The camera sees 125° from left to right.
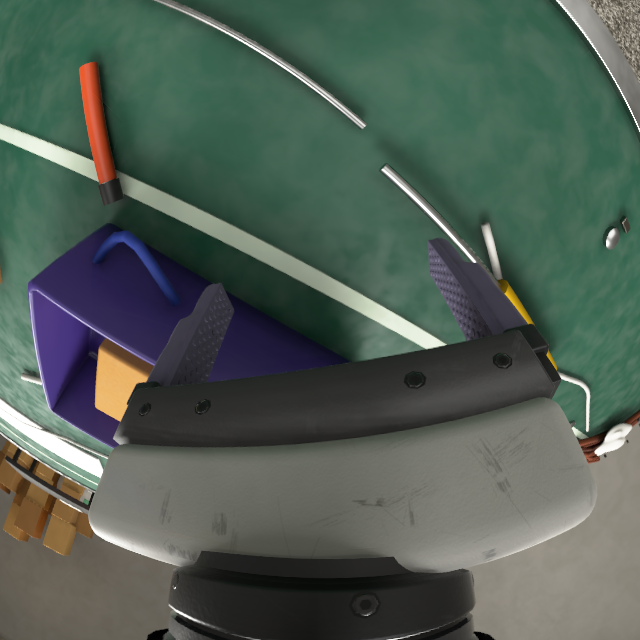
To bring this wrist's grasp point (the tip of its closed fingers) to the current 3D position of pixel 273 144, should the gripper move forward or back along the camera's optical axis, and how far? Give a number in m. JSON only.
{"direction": "forward", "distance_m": 0.068}

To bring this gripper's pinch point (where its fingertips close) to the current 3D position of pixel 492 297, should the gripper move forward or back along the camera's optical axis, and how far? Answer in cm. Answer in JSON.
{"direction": "back", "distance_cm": 6.1}

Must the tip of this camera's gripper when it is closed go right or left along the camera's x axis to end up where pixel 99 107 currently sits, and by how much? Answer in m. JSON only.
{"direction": "left", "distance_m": 0.210}

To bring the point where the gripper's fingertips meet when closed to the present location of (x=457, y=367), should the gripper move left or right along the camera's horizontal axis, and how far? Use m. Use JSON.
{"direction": "right", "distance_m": 0.028}

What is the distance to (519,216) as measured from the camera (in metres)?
0.247

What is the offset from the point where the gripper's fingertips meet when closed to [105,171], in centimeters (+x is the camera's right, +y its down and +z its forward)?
(-20.9, -12.0, 5.2)

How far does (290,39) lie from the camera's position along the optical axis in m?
0.159

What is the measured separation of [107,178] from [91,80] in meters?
0.106

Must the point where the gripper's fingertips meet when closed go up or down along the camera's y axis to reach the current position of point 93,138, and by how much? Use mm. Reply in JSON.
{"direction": "up", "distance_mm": 149}

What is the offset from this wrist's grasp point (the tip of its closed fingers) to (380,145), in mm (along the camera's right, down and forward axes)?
(50, -127, 67)

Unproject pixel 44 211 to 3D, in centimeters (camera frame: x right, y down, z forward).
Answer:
(-34.9, -13.7, 23.5)

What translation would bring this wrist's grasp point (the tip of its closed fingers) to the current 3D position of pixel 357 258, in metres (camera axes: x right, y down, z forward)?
(0.035, -0.038, 0.136)

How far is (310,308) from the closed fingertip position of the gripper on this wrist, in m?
0.175

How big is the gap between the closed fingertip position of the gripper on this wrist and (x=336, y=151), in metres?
0.142

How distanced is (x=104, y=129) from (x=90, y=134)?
15 millimetres

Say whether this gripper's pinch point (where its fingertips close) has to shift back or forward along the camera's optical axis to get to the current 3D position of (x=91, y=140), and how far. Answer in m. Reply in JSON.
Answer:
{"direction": "forward", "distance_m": 0.030}

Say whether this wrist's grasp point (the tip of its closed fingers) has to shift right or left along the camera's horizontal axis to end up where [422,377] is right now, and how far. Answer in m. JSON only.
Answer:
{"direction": "right", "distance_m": 0.019}

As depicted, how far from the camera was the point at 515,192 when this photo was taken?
23.1cm

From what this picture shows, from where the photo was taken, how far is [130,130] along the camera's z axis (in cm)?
19.8

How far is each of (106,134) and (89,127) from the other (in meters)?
0.021
